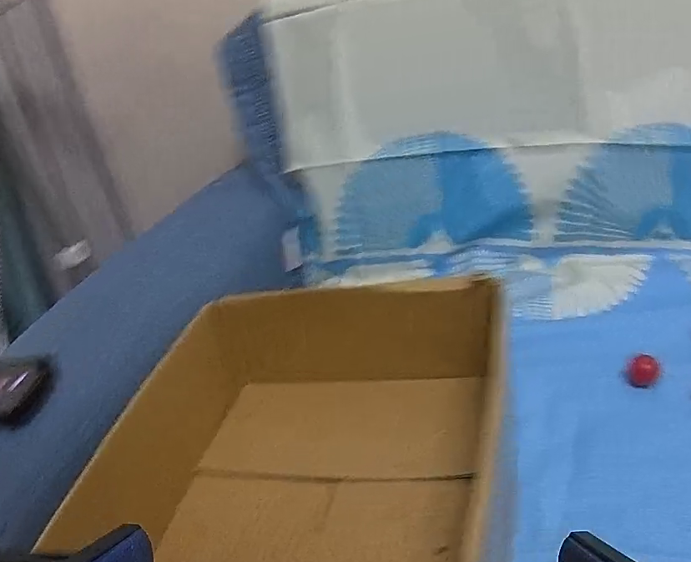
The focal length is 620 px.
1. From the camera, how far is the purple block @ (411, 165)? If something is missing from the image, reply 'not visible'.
not visible
